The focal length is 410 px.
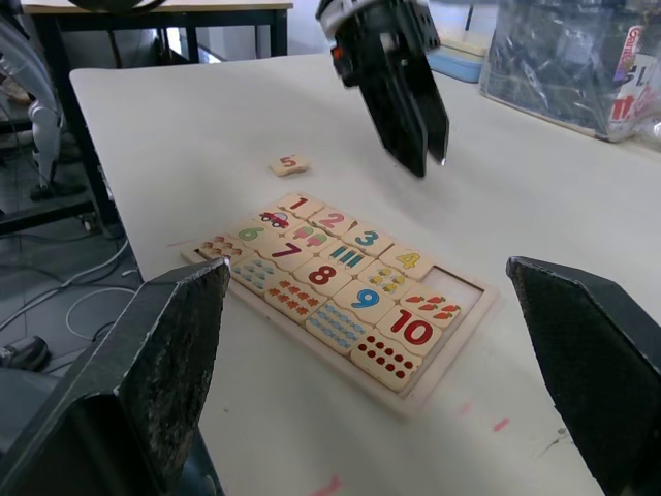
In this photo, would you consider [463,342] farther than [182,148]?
No

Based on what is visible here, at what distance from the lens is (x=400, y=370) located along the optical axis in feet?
0.76

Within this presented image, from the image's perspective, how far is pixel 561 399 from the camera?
0.08 m

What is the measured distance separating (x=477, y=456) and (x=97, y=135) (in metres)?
0.49

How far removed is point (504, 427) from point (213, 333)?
184 mm

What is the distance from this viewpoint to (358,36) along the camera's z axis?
0.28 m

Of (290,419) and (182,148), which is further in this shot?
(182,148)

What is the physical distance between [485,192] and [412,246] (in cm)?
12.8

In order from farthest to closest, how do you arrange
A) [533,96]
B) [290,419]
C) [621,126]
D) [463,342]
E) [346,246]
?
[533,96]
[621,126]
[346,246]
[463,342]
[290,419]

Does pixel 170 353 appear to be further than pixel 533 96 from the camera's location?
No

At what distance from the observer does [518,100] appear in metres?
0.60

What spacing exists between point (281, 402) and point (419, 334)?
3.72 inches

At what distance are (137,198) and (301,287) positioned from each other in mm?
190

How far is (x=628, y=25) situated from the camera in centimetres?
46.8

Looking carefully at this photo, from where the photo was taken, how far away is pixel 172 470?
6.8cm

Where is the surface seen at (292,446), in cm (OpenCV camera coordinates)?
(-1.9, 9.9, 19.9)

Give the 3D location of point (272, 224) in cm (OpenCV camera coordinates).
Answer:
(-4.8, -1.8, 33.5)

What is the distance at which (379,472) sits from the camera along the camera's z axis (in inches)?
7.52

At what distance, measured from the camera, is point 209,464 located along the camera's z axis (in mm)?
192

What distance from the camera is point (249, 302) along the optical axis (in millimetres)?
271

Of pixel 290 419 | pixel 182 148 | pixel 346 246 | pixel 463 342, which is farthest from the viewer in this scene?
pixel 182 148

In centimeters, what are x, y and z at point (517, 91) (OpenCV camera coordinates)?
(27.9, -23.1, 59.6)

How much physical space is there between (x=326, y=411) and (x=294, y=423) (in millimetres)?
18
